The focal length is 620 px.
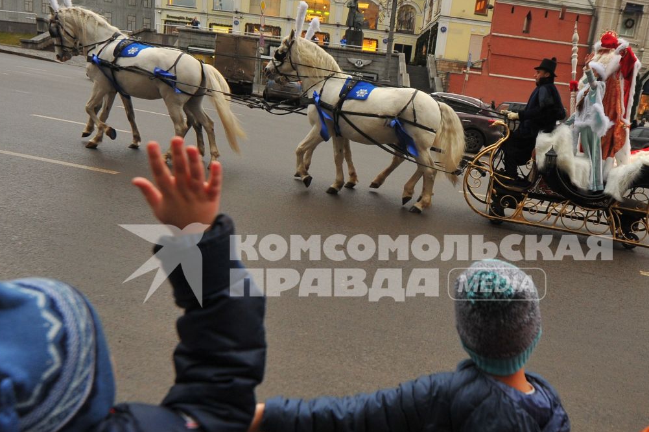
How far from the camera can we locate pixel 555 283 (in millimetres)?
6294

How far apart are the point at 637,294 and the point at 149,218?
5229 millimetres

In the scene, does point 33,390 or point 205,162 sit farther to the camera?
point 205,162

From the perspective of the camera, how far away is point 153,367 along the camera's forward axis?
386cm

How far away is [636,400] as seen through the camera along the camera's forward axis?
401 centimetres

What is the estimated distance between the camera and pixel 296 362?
4.09m

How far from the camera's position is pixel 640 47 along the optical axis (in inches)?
1383

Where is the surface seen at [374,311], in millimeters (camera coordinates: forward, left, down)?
(5163, -431, 816)

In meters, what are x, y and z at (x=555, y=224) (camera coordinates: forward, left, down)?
(8.44, -3.23, 0.13)

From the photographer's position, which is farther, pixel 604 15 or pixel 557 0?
pixel 557 0

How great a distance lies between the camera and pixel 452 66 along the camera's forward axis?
38146 millimetres

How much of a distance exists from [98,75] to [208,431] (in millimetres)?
9584

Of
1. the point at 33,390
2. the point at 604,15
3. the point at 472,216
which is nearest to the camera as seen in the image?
the point at 33,390

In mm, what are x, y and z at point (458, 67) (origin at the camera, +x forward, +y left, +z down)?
(38183, -8239, -8972)

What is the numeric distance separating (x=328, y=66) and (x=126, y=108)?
3541mm

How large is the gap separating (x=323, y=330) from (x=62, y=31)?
27.0 feet

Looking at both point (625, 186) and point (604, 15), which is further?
point (604, 15)

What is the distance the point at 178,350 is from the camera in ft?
4.83

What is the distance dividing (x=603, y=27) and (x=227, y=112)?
3181 cm

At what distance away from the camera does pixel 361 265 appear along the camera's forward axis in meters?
6.24

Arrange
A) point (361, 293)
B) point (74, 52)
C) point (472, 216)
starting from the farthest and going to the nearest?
1. point (74, 52)
2. point (472, 216)
3. point (361, 293)

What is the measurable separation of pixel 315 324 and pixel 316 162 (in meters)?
7.48

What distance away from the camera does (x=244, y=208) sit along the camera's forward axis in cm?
774
